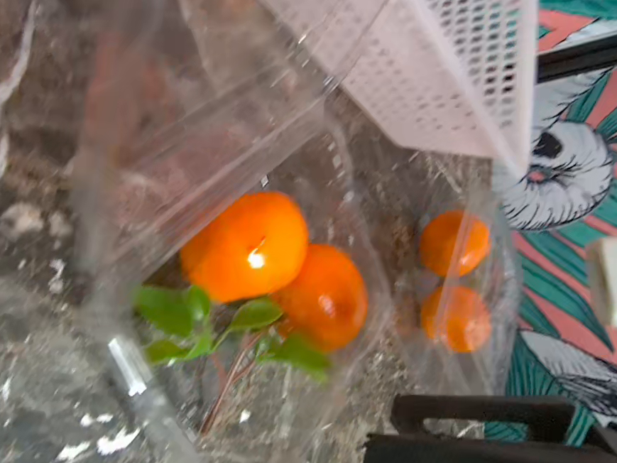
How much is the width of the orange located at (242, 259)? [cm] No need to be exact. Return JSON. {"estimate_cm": 6}
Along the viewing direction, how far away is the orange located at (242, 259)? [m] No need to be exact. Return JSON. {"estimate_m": 0.21}
